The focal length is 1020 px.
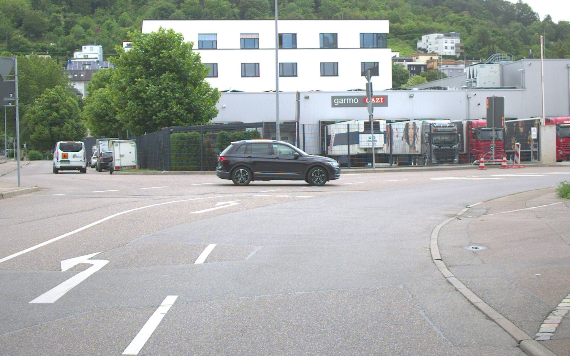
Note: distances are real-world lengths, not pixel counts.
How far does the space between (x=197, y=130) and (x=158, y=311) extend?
4687cm

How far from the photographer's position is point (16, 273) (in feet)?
41.0

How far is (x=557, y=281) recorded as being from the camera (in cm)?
1151

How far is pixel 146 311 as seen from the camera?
9.67m

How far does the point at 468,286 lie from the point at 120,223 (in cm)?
1078

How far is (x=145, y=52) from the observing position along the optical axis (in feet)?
204

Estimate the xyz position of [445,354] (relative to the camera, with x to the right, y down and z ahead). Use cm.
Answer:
(126, 139, 790)

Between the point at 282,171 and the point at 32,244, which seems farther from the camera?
the point at 282,171

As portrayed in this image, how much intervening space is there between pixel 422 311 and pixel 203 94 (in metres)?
53.0

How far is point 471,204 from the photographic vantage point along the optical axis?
1131 inches

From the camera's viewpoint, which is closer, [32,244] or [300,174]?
[32,244]

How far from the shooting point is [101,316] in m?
9.30

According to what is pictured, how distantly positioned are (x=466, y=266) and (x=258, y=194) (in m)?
18.7

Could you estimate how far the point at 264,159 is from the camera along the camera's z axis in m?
35.9

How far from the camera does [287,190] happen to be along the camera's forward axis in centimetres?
3415

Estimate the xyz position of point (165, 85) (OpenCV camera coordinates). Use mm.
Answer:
(-7153, -5360, 61937)

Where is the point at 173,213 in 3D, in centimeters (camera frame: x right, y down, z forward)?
(-254, 89, 2348)

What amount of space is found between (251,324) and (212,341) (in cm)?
89

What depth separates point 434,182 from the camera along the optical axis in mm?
40378

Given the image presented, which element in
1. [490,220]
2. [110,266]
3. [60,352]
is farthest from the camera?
[490,220]

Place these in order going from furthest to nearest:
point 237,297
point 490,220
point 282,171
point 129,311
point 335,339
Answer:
point 282,171 > point 490,220 > point 237,297 > point 129,311 > point 335,339

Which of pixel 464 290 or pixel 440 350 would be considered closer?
pixel 440 350

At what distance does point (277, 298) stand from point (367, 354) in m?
2.94
